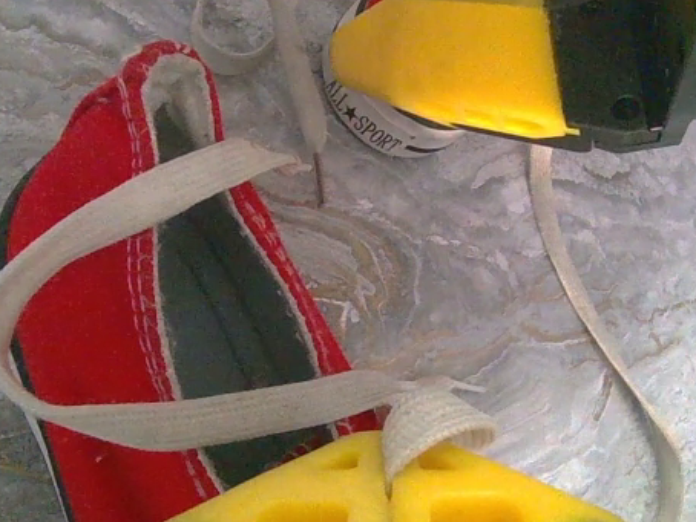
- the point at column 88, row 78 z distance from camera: 18.4cm
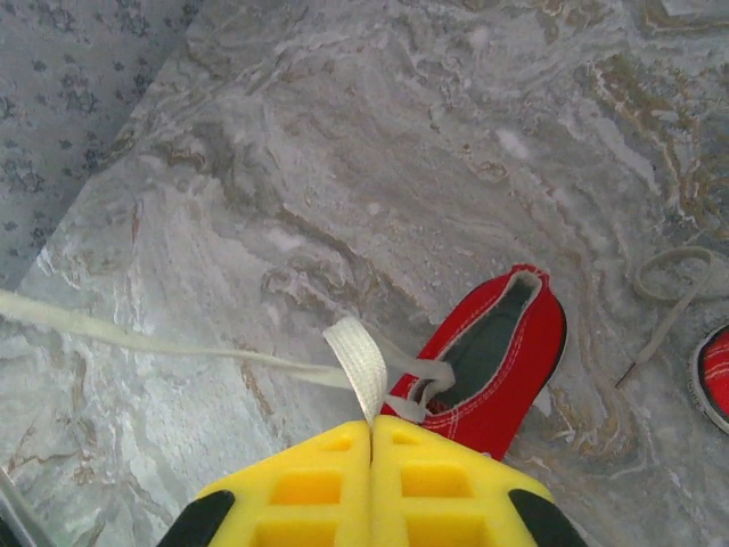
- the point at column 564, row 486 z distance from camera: 24.7cm
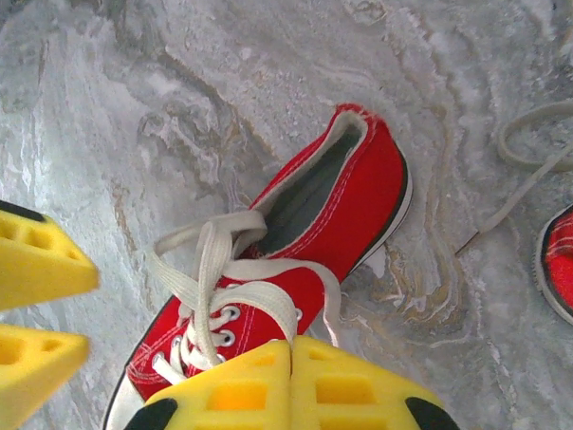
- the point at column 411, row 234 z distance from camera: 20.6cm
